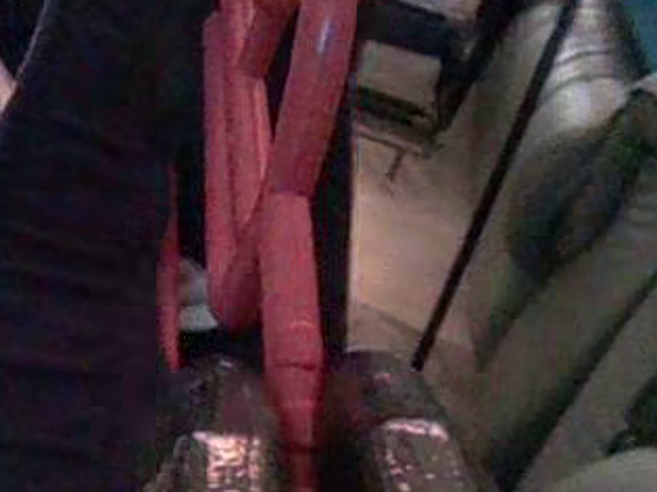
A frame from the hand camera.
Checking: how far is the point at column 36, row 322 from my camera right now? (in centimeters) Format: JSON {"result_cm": 13.7}
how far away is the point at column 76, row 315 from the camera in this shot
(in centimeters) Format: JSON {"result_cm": 14.1}
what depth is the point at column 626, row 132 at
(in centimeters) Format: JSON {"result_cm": 87.7}
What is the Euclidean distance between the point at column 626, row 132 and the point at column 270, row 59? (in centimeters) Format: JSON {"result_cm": 80.0}
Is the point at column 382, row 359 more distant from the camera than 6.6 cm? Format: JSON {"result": true}
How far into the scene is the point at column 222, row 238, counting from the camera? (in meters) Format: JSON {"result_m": 0.121}
